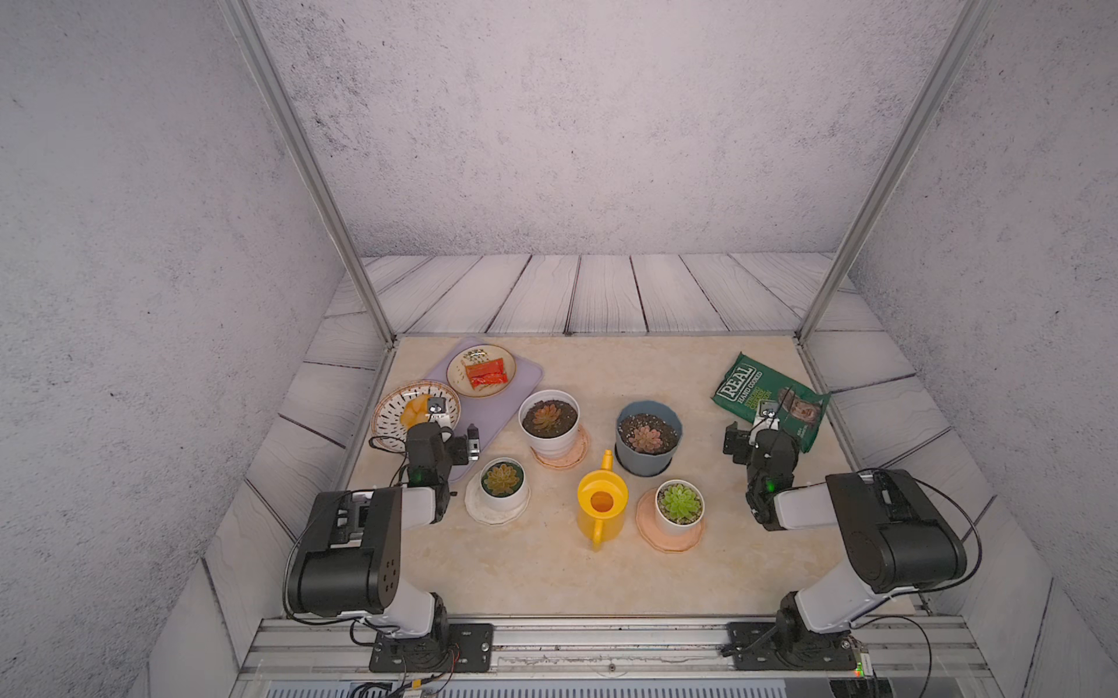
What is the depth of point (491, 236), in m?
1.041
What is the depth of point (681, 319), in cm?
123.0
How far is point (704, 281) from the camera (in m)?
1.139
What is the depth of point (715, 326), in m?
1.253
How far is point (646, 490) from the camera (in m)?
0.929
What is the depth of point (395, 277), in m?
1.126
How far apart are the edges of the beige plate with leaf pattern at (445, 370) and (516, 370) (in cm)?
18.4
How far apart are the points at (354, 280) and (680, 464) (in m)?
0.900
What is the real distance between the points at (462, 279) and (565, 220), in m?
0.314
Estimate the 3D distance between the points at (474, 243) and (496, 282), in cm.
12.1
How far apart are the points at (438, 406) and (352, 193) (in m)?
0.519
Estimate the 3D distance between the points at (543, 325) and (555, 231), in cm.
30.1
